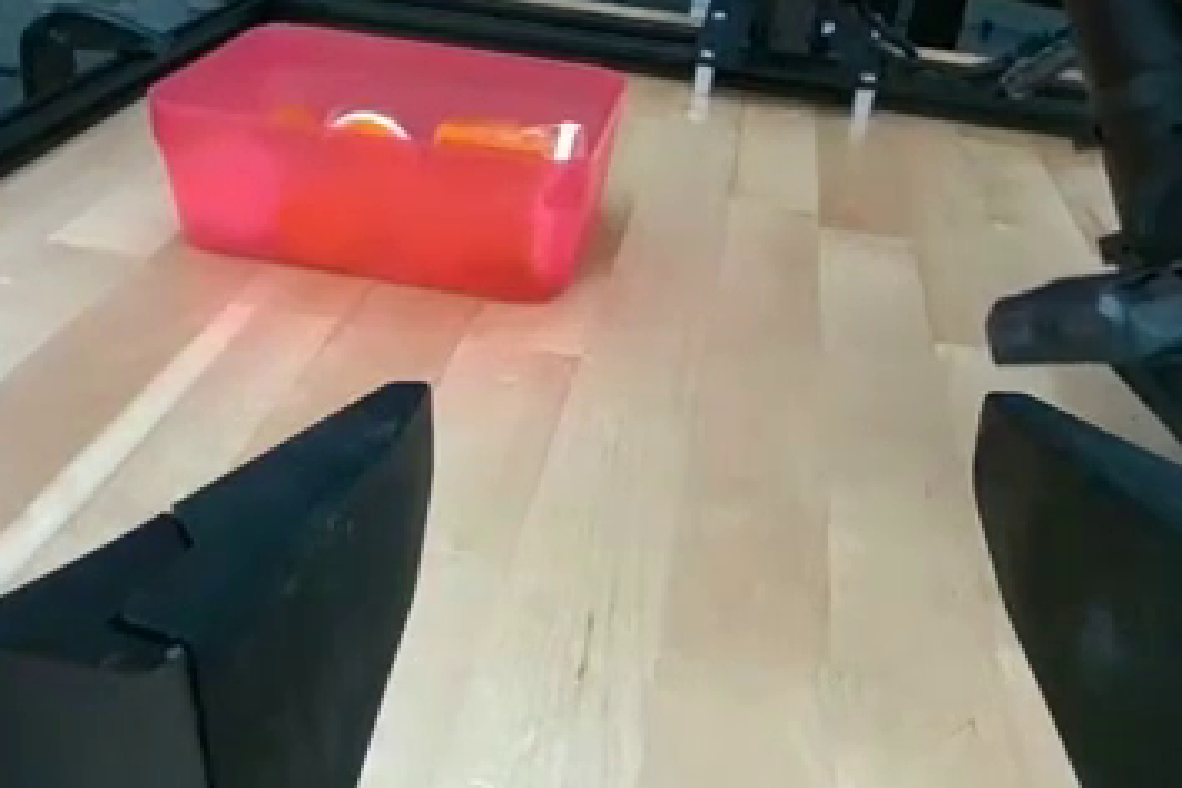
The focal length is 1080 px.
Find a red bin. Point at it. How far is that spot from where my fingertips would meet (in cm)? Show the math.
Where the fingertips would meet: at (710, 443), depth ≈ 11.0 cm
Red bin: at (382, 158), depth ≈ 41.5 cm
Ahead = object depth - fingertip depth = 41.5 - 11.0 = 30.5 cm
Right of the fingertips ≈ -9.8 cm
Down from the fingertips ≈ -5.6 cm
Straight-line distance = √(ahead² + right² + down²) = √(30.5² + (-9.8)² + (-5.6)²) = 32.5 cm
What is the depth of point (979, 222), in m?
0.57
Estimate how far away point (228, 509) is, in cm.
7.7
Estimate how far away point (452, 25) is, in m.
0.75
